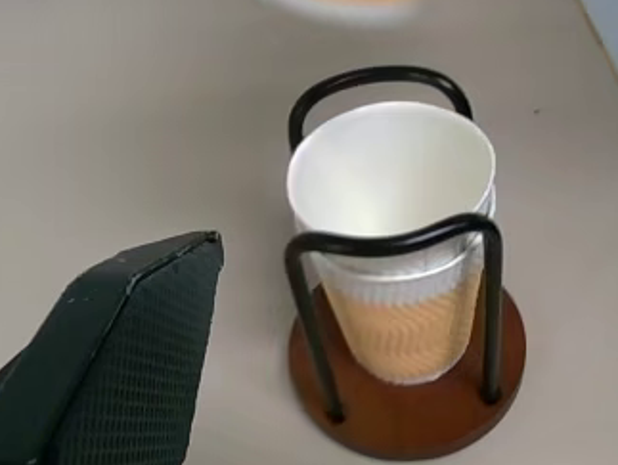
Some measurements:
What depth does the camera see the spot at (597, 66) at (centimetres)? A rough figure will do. 43cm.
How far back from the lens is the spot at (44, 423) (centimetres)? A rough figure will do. 6cm.
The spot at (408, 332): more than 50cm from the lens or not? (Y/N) N.
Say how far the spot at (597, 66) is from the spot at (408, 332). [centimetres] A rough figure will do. 25cm.
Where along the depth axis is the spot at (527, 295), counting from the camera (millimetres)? 343mm.
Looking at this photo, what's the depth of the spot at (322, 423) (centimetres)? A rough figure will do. 31cm.
